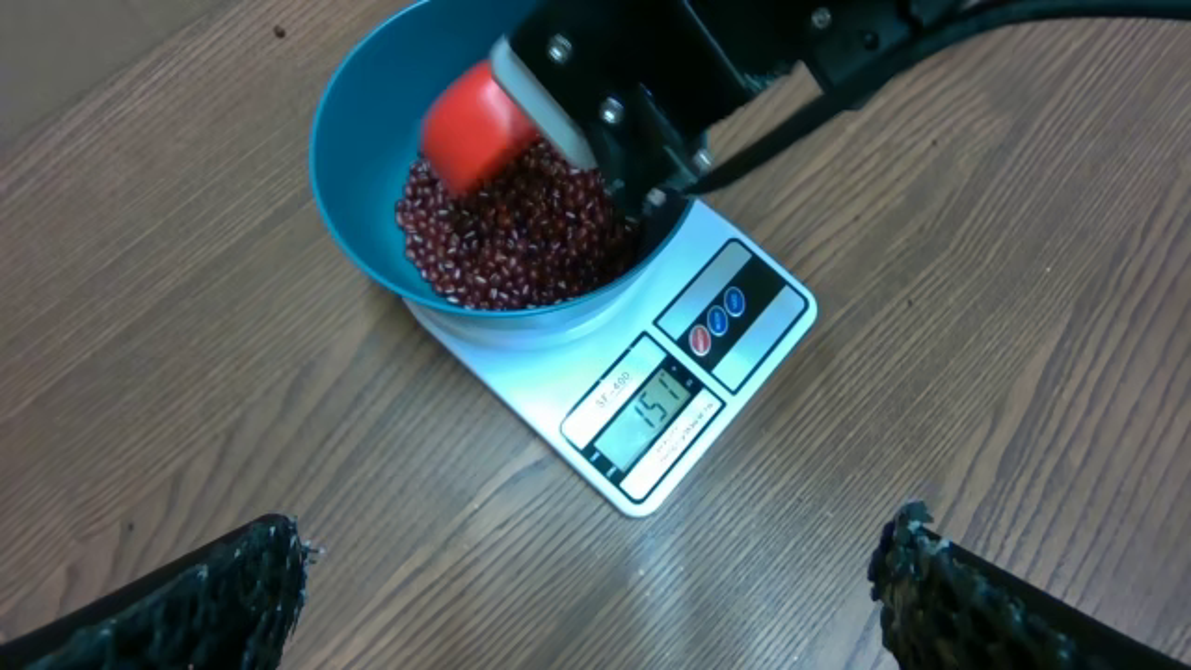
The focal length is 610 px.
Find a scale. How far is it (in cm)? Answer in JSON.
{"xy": [629, 380], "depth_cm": 30.4}
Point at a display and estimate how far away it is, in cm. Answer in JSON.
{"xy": [655, 406], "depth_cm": 30.2}
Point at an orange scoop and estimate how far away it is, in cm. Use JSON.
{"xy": [477, 129], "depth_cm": 20.2}
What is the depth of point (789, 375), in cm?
32.6
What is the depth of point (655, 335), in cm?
31.1
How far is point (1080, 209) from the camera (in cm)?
35.7
